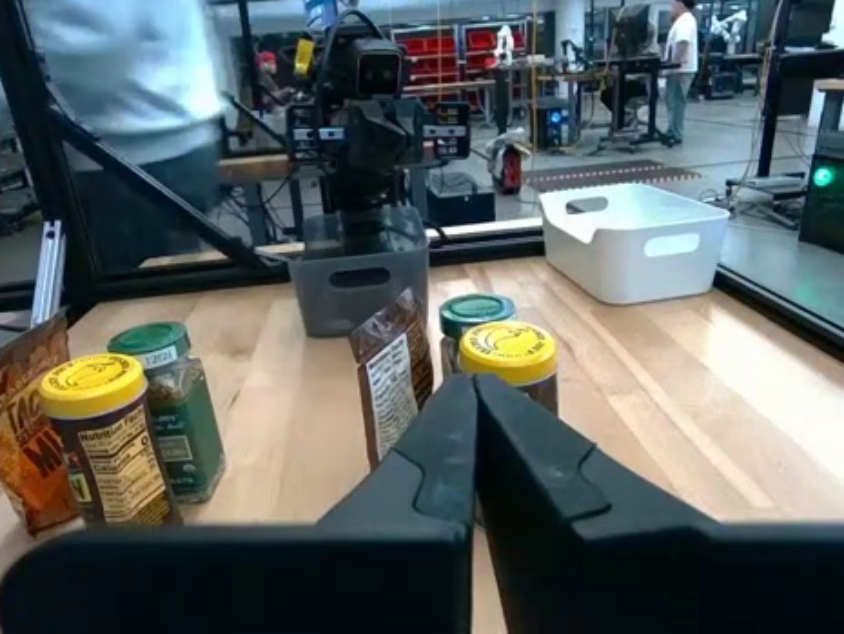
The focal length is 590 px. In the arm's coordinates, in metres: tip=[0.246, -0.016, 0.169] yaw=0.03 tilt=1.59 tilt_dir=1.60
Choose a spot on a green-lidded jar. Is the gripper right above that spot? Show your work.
Green-lidded jar: at (157, 342)
Going straight down, the gripper lands: below the picture
Error right in the picture ≈ -0.158 m
Error up in the picture ≈ 0.210 m
Picture right, in the arm's axes = (cos(yaw), sin(yaw)) = (cos(0.03), sin(0.03)) = (1.000, 0.030)
Picture up, in the arm's axes = (-sin(yaw), cos(yaw)) = (-0.030, 1.000)
Move = error right * picture right + error up * picture up = -0.158 * (1.000, 0.030) + 0.210 * (-0.030, 1.000) = (-0.164, 0.205) m
Goal = tip + move = (0.246, -0.016) + (-0.164, 0.205) = (0.082, 0.189) m
Length of the move = sqrt((-0.164)^2 + 0.205^2) = 0.263 m
Lined up (within 0.02 m)? 0.263 >= 0.02, so no
